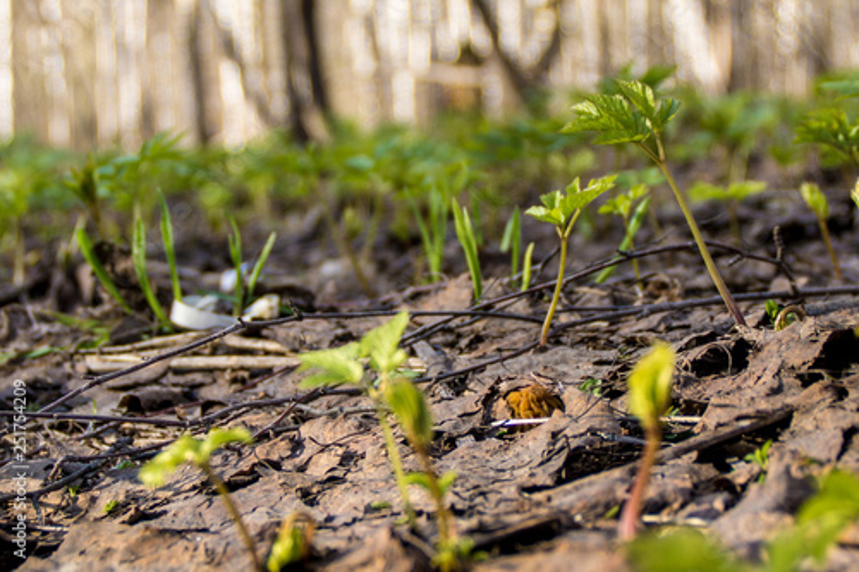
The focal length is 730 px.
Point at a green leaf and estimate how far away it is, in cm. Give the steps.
Location: (651, 385)
Edges: (643, 425), (662, 342)
Span in the image = √((662 − 643)² + (425 − 342)²) = 85 px
Real span ≈ 2.4 cm
Depth = focal length × real span ÷ span in the image = 730 × 2.4 ÷ 85 = 20.6 cm
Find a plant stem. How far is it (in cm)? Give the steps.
Location: (698, 239)
Edges: (641, 143), (743, 325)
Span in the image = √((743 − 641)² + (325 − 143)²) = 209 px
Real span ≈ 9.7 cm
Depth = focal length × real span ÷ span in the image = 730 × 9.7 ÷ 209 = 33.9 cm
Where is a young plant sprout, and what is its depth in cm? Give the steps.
Location: (645, 134)
Edges: (612, 95), (744, 323)
Span in the image = √((744 − 612)² + (323 − 95)²) = 263 px
Real span ≈ 11.2 cm
Depth = focal length × real span ÷ span in the image = 730 × 11.2 ÷ 263 = 31.1 cm
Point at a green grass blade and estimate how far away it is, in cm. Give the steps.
Location: (141, 270)
Edges: (134, 217), (160, 323)
Span in the image = √((160 − 134)² + (323 − 217)²) = 109 px
Real span ≈ 7.1 cm
Depth = focal length × real span ÷ span in the image = 730 × 7.1 ÷ 109 = 47.6 cm
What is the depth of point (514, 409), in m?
0.34
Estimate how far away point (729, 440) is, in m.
0.28
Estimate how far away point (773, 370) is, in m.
0.30
